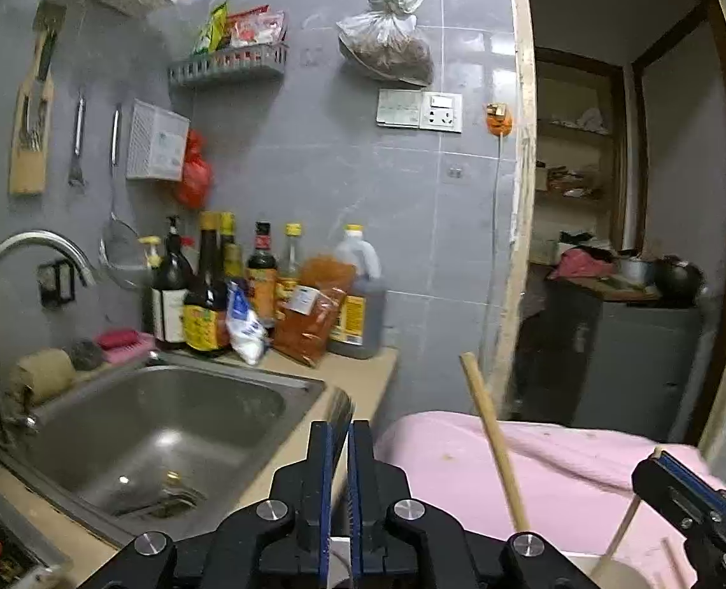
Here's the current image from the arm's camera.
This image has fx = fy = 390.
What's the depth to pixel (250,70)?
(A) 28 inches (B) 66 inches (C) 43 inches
(A)

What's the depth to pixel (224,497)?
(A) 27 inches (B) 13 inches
(B)

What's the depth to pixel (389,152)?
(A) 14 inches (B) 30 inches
(B)

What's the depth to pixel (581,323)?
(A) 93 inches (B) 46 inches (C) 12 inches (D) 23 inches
(B)

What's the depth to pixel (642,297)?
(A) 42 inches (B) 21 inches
(A)

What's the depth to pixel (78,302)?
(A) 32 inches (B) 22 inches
(B)

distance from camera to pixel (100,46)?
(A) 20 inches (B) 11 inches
(A)

